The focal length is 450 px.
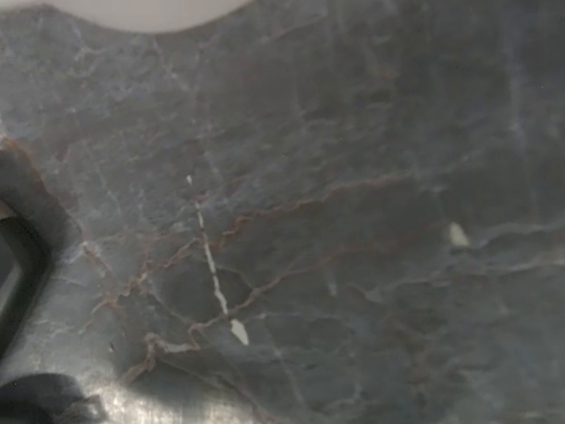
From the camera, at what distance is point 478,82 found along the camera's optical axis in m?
0.10

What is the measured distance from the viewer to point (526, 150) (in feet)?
0.34

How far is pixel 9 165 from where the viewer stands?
0.355 feet

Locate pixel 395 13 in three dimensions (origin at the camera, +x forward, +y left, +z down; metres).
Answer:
(0.102, -0.019, -0.035)

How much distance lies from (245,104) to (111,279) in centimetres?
5.1

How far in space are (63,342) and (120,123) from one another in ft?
0.19

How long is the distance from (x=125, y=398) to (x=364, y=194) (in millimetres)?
76

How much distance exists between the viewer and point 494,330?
0.11m

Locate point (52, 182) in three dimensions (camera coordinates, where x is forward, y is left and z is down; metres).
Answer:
(0.108, 0.059, -0.008)

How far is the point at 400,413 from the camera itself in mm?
108

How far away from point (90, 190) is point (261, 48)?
0.165ft

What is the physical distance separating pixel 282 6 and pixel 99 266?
0.228ft

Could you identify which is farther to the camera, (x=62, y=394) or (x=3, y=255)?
(x=62, y=394)

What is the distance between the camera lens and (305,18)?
0.335 feet

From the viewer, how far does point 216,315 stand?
0.11 metres

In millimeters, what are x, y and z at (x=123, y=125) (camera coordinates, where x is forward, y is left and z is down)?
(106, 38, -20)

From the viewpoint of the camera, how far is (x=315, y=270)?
107 millimetres

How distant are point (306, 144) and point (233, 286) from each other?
0.03m

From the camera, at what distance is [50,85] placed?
0.347 ft
